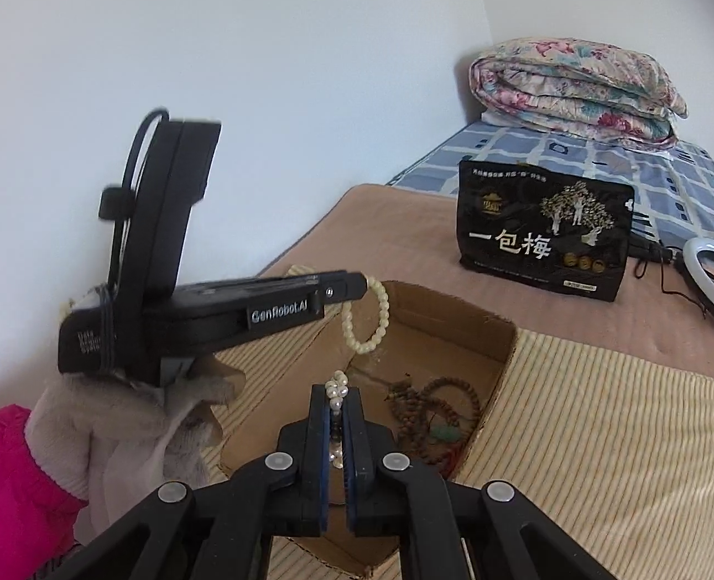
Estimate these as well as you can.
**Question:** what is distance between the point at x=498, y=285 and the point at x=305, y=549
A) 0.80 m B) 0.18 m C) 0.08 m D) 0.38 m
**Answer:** D)

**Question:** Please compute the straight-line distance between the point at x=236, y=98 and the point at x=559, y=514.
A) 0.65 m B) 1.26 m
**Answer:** A)

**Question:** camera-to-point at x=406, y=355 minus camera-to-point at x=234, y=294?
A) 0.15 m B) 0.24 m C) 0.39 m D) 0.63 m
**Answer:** B)

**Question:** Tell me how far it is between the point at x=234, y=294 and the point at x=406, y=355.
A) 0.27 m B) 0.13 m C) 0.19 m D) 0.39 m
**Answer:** A)

